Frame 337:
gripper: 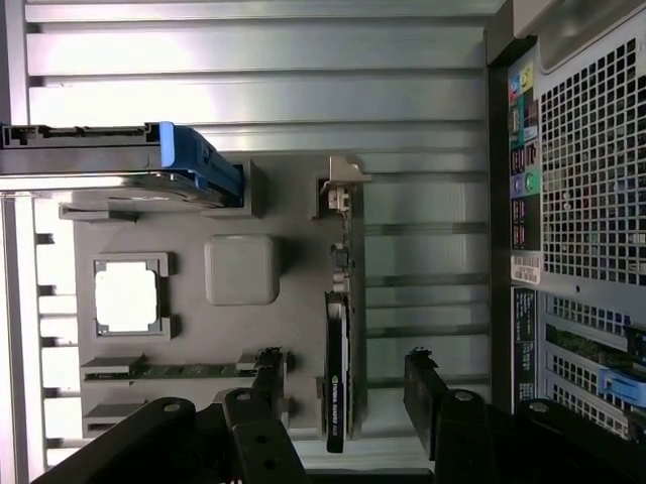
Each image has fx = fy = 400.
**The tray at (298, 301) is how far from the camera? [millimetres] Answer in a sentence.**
I'd say 302 mm.

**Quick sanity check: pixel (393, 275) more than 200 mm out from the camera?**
yes

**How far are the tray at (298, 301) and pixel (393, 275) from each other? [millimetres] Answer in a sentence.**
My estimate is 75 mm.

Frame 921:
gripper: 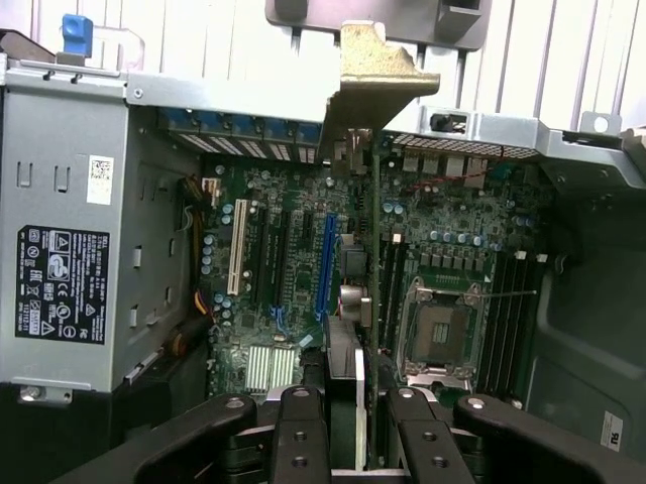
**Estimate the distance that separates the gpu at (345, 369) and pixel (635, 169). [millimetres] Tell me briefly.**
Just about 229 mm.

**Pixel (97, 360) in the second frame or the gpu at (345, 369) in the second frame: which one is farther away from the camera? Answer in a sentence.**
Pixel (97, 360) in the second frame is the farther one.

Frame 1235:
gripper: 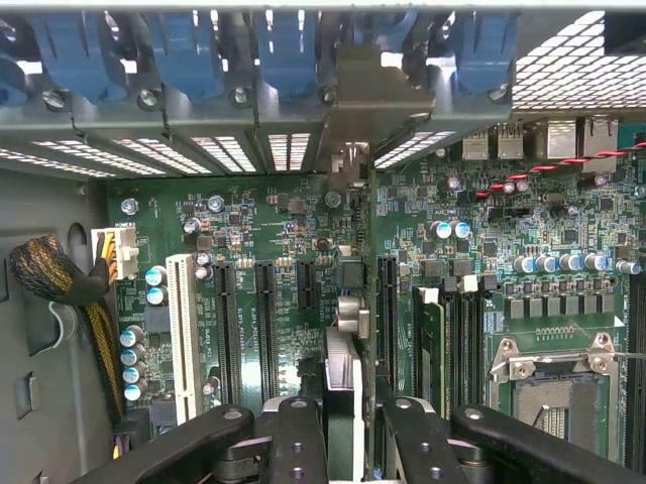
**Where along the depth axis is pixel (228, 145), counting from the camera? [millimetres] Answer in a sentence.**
I'd say 118 mm.

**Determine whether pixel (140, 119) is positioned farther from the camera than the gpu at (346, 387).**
no

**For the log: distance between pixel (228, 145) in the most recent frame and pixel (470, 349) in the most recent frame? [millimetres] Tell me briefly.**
Roughly 166 mm in a straight line.

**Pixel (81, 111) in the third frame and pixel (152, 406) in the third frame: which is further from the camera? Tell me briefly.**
Pixel (152, 406) in the third frame, I'd say.

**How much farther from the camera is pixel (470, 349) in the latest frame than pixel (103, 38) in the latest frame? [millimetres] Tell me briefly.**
Roughly 137 mm farther from the camera.

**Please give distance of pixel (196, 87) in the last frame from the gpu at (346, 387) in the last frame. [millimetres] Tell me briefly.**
Around 92 mm, point to point.

